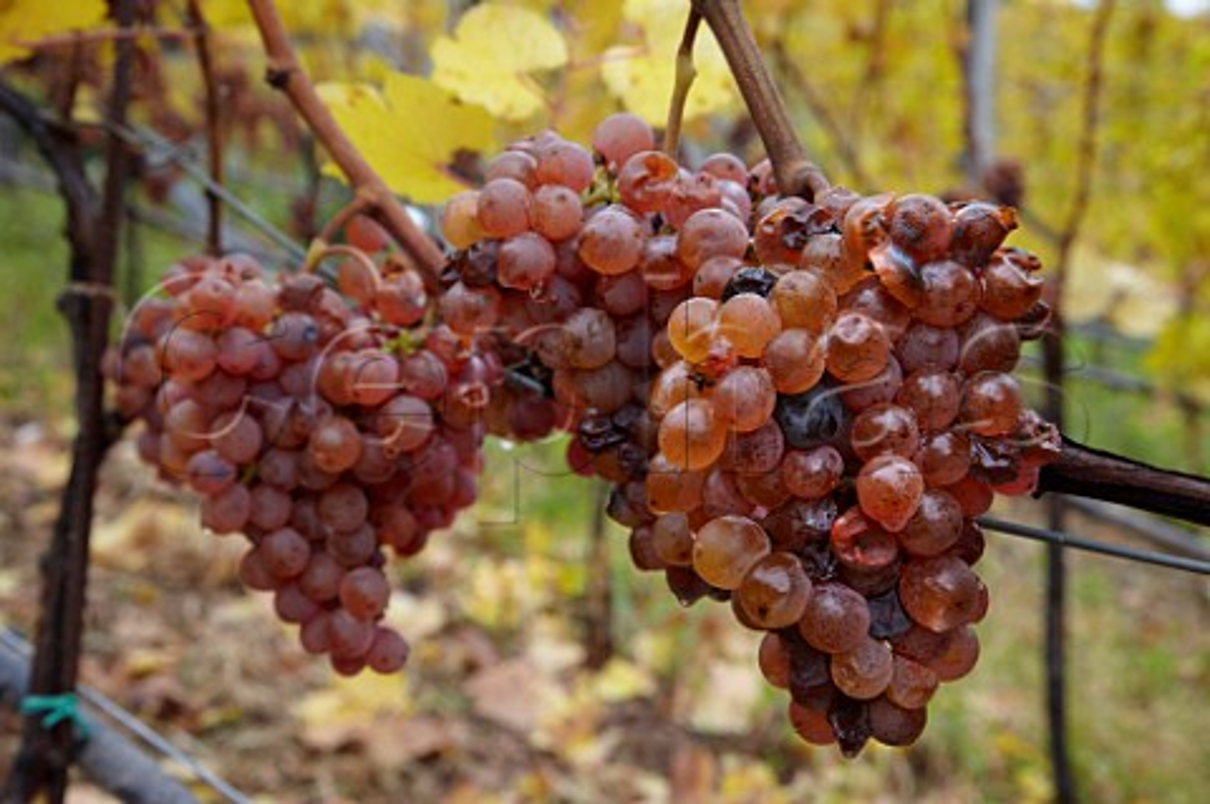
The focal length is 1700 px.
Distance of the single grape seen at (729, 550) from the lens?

Roughly 33.2 centimeters.

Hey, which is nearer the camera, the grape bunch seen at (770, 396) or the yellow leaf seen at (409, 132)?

Should be the grape bunch.

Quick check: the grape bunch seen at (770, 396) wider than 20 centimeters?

No

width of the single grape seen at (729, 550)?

Roughly 1.5 centimeters.

